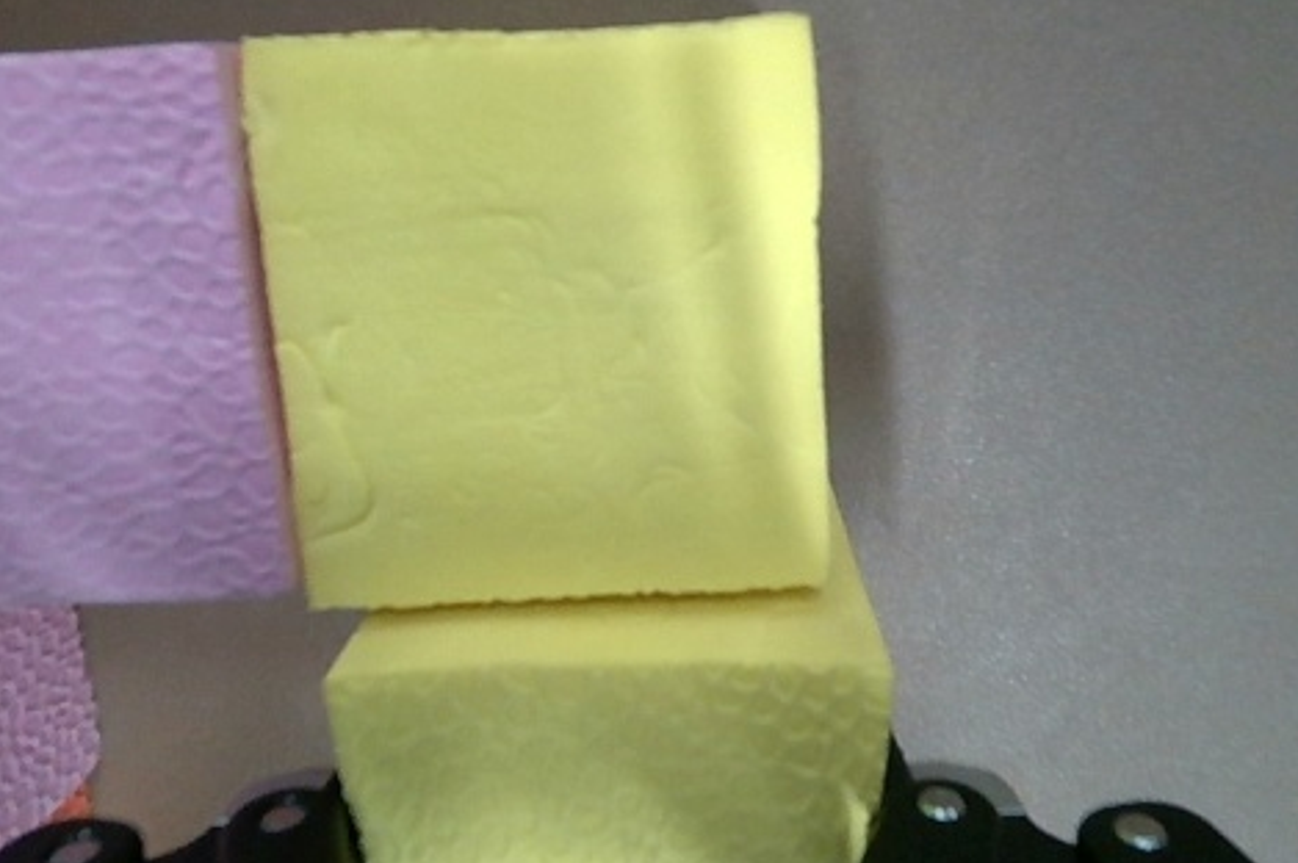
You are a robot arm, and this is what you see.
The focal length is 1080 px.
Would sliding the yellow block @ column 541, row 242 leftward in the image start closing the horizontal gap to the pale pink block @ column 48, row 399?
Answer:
Yes
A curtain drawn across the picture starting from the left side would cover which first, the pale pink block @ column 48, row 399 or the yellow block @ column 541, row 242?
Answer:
The pale pink block
